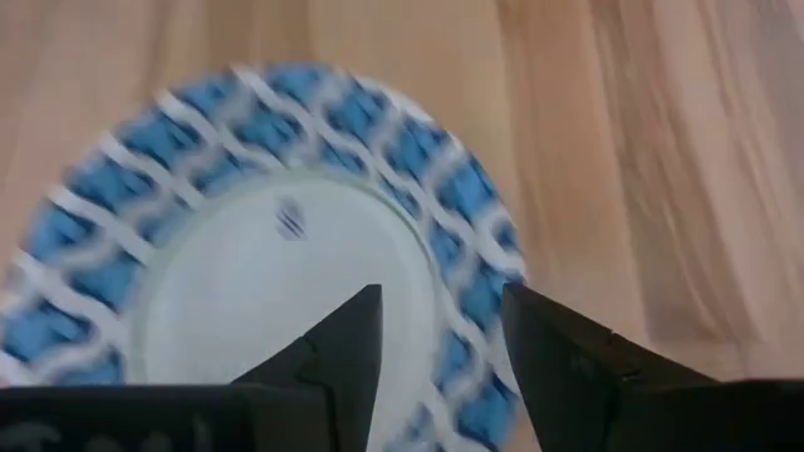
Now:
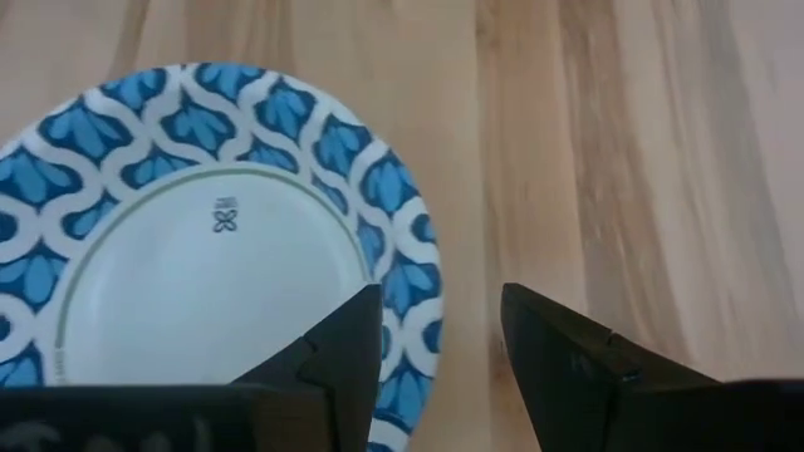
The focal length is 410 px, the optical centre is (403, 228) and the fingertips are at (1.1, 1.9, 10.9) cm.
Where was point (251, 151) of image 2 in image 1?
[320, 154]
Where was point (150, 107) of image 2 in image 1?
[221, 111]
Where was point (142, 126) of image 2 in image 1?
[213, 130]
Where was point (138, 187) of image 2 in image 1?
[209, 192]
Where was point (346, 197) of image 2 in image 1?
[418, 201]
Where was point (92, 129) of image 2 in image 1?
[168, 136]
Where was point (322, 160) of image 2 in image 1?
[394, 163]
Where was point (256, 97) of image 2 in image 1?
[327, 98]
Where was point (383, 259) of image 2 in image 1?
[458, 261]
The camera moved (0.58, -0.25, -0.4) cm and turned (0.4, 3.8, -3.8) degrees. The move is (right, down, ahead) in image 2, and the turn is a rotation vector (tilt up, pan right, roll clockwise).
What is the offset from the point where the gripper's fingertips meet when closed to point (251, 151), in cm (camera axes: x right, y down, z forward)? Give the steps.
Match in image 1: (320, 154)
Lens distortion: too large to triangulate
Depth by eye ≈ 18.0 cm
Right of the camera = (x - centre x) · depth / focal length = (251 - 403) · 18.0 / 410 = -6.7 cm
Down from the camera = (y - centre y) · depth / focal length = (151 - 228) · 18.0 / 410 = -3.4 cm
Offset = (right, down, depth) - fingertips = (-6.7, -3.4, 18.0) - (1.1, 1.9, 10.9) = (-7.8, -5.3, 7.1) cm
Between the fingers? no
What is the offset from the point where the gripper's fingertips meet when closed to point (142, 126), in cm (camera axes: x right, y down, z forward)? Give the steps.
Match in image 1: (213, 130)
Lens distortion: too large to triangulate
Depth by eye ≈ 16.5 cm
Right of the camera = (x - centre x) · depth / focal length = (142 - 403) · 16.5 / 410 = -10.5 cm
Down from the camera = (y - centre y) · depth / focal length = (126 - 228) · 16.5 / 410 = -4.1 cm
Offset = (right, down, depth) - fingertips = (-10.5, -4.1, 16.5) - (1.1, 1.9, 10.9) = (-11.6, -6.0, 5.6) cm
Between the fingers? no
